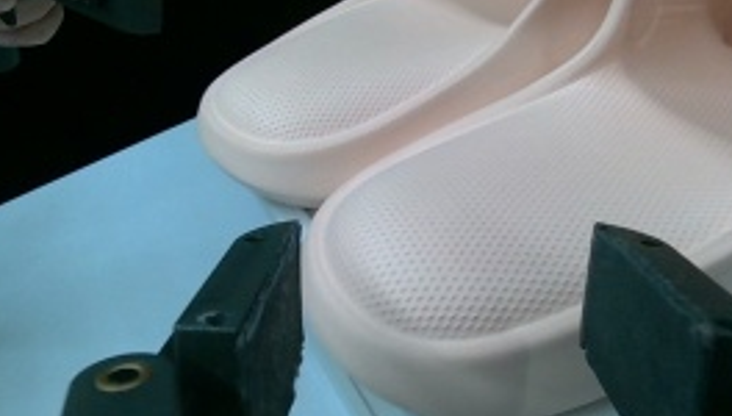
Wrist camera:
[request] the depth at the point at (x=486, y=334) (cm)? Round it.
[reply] 12 cm.
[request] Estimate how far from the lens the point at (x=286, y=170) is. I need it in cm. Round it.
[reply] 19 cm.
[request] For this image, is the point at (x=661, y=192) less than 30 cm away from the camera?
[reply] Yes.
